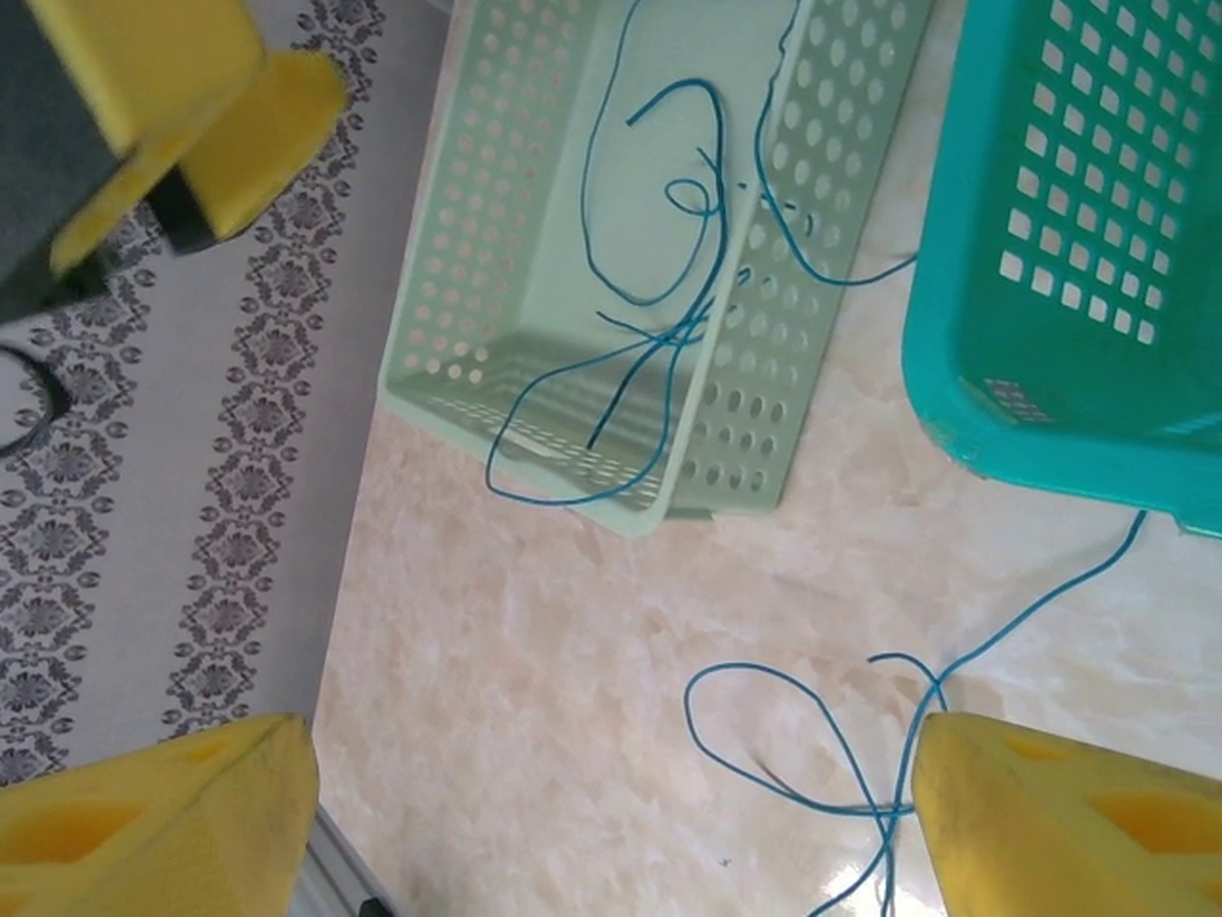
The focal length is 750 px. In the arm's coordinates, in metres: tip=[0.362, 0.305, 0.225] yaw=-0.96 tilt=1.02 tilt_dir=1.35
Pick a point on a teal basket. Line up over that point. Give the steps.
Teal basket: at (1062, 335)
Going straight down, the gripper lands at: (1115, 683)
Error right in the picture ≈ 0.017 m (as if seen from straight overhead; perspective puts the point's pixel left of the landing spot)
Error up in the picture ≈ 0.092 m
Picture right, in the arm's axes = (cos(yaw), sin(yaw)) = (cos(-0.96), sin(-0.96)) = (0.574, -0.819)
Picture up, in the arm's axes = (-sin(yaw), cos(yaw)) = (0.819, 0.574)
Move = error right * picture right + error up * picture up = 0.017 * (0.574, -0.819) + 0.092 * (0.819, 0.574) = (0.085, 0.039) m
Target = tip + move = (0.362, 0.305) + (0.085, 0.039) = (0.447, 0.344) m
Distance to move = sqrt(0.085^2 + 0.039^2) = 0.094 m
Lined up before moving (within 0.02 m)? 0.094 >= 0.02, so no
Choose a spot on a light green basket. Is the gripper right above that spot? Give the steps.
Light green basket: at (503, 297)
Going straight down, the gripper lands at: (1115, 683)
Error right in the picture ≈ -0.301 m
Error up in the picture ≈ 0.229 m
Picture right, in the arm's axes = (cos(yaw), sin(yaw)) = (cos(-0.96), sin(-0.96)) = (0.574, -0.819)
Picture up, in the arm's axes = (-sin(yaw), cos(yaw)) = (0.819, 0.574)
Move = error right * picture right + error up * picture up = -0.301 * (0.574, -0.819) + 0.229 * (0.819, 0.574) = (0.015, 0.378) m
Target = tip + move = (0.362, 0.305) + (0.015, 0.378) = (0.377, 0.683) m
Distance to move = sqrt(0.015^2 + 0.378^2) = 0.378 m
Lined up (within 0.02 m)? 0.378 >= 0.02, so no
